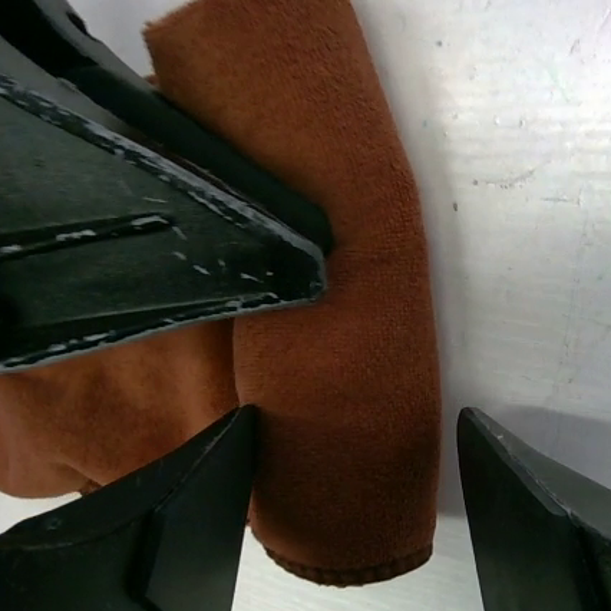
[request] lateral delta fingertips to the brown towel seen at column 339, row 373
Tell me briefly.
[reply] It comes to 0.4 cm to the left.
